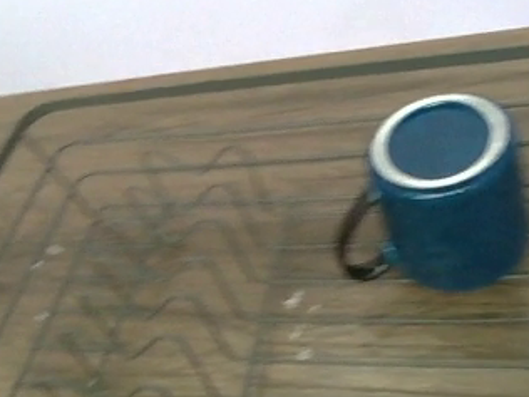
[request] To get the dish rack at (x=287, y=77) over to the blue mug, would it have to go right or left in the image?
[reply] right
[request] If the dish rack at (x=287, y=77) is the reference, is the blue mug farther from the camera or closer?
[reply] closer
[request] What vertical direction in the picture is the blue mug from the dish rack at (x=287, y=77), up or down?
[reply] down
